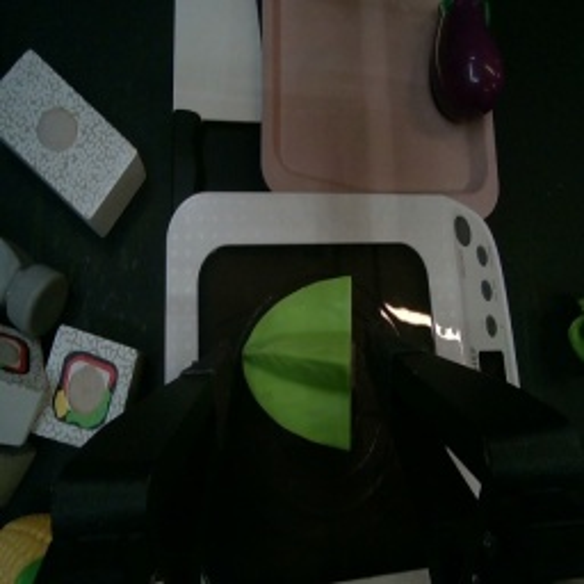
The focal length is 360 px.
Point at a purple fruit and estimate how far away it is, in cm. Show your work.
Position in the image: (468, 58)
Edges: (432, 61), (500, 61)
Span in pixels = 500 - 432 = 68 px
Physical span ≈ 3.6 cm
Distance from the camera = focal length * physical span / span in pixels = 360 * 3.6 / 68 = 19.1 cm
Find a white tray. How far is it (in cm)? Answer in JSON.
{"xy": [211, 229], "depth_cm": 16.2}
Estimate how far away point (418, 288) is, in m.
0.180
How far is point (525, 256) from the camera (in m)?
0.220
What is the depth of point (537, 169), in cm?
23.1
